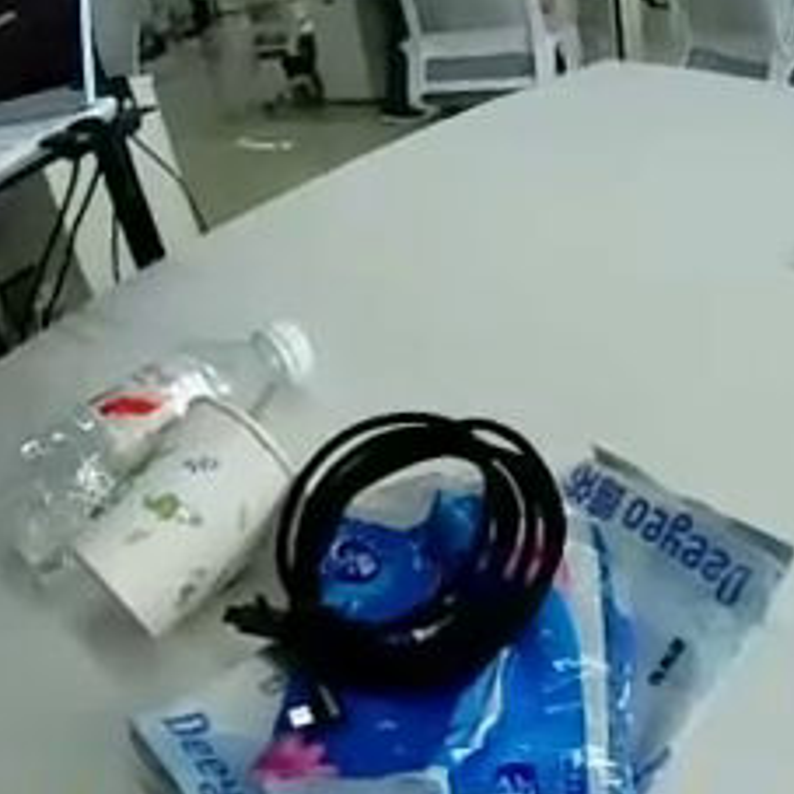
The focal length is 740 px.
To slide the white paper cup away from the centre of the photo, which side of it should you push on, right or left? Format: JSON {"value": "right"}
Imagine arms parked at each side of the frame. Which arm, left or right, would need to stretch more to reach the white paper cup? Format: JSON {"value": "right"}
